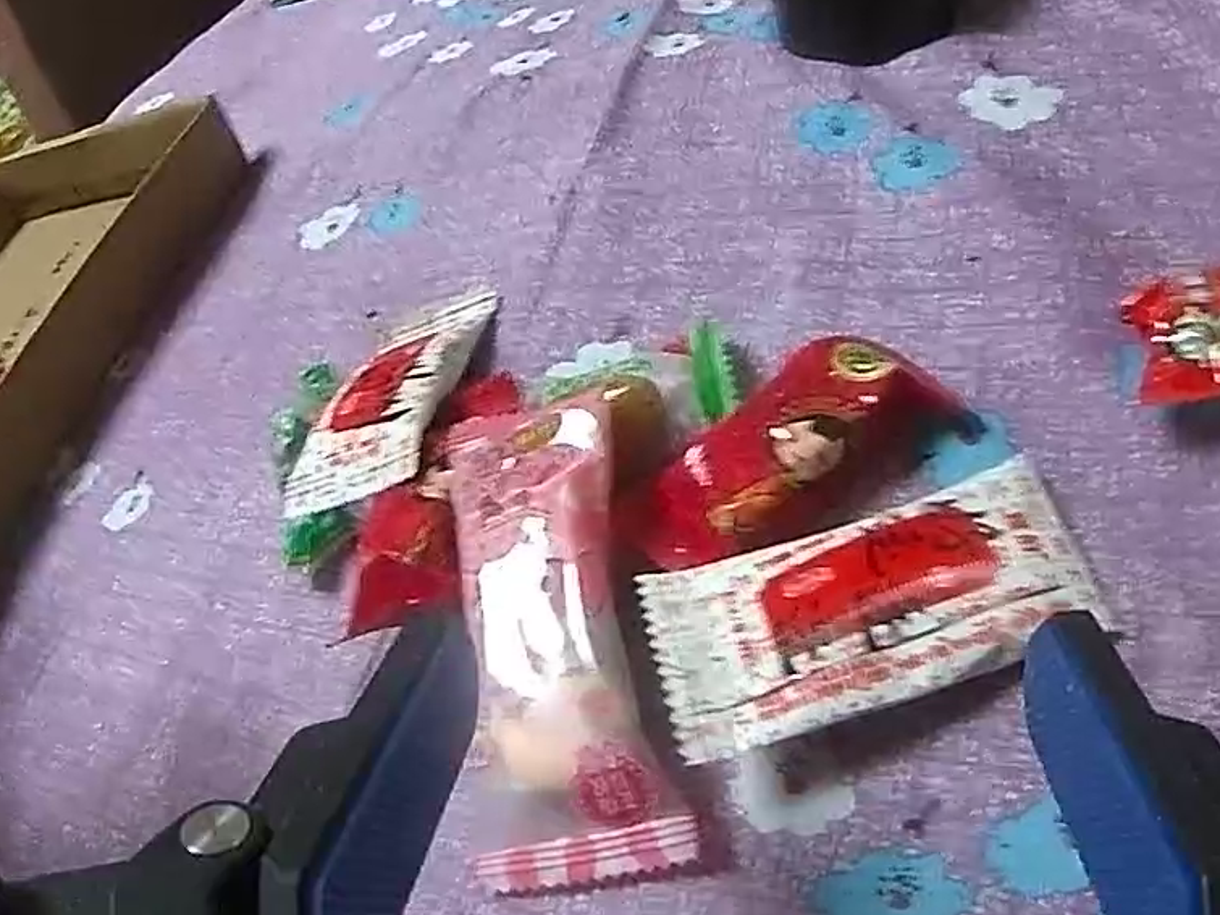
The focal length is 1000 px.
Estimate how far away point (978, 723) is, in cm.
15.0
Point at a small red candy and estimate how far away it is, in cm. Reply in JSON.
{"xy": [1212, 335], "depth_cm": 17.1}
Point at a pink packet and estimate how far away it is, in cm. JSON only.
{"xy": [584, 802], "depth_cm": 14.7}
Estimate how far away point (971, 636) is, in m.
0.15
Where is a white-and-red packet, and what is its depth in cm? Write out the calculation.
Position in the image: (917, 598)
Edge pixels: (659, 675), (1075, 543)
Size in the image = √((1075 − 659)² + (675 − 543)²) = 436 px
Physical size ≈ 7.2 cm
Distance from the camera = focal length × physical size / size in the image = 1000 × 7.2 / 436 = 16.5 cm
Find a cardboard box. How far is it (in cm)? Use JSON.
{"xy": [54, 241], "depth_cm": 39.8}
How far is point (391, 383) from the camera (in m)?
0.22
